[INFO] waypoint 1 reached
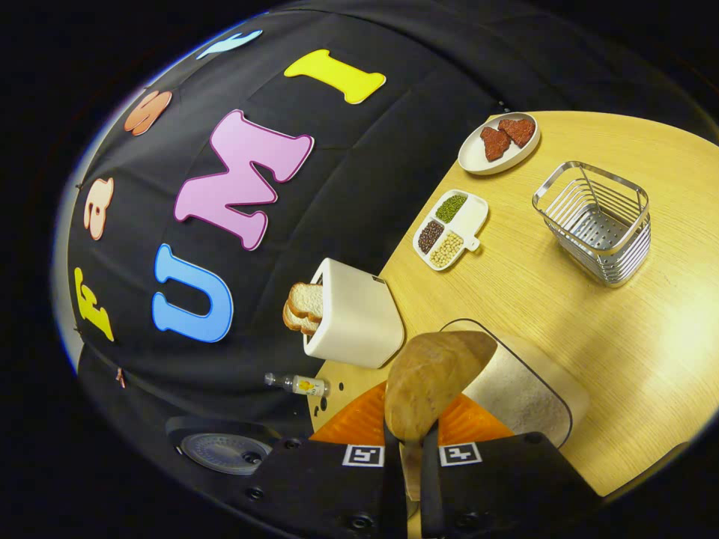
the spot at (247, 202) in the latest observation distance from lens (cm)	57.0
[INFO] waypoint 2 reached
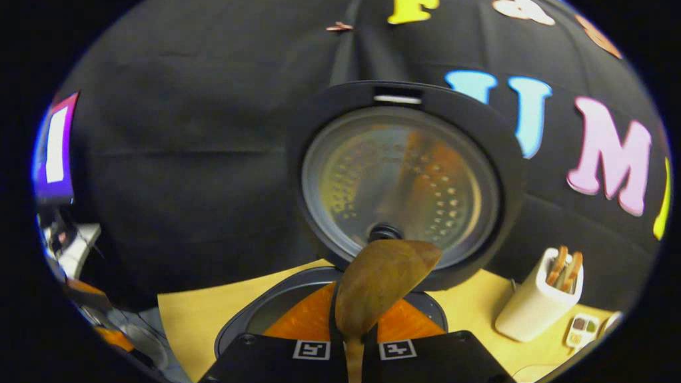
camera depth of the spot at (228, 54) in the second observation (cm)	58.2
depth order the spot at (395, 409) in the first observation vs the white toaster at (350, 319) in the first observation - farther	white toaster at (350, 319) in the first observation
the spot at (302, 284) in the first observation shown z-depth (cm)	44.3
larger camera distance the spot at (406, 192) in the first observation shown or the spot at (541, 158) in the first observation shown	spot at (406, 192) in the first observation shown
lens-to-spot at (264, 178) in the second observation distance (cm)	89.9
